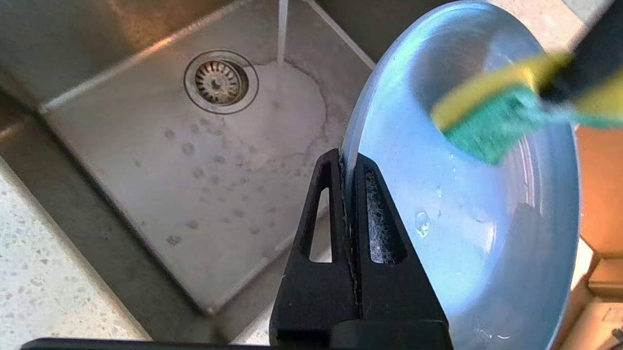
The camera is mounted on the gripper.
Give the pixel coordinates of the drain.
column 221, row 81

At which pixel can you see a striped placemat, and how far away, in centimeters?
The camera can't see the striped placemat from here.

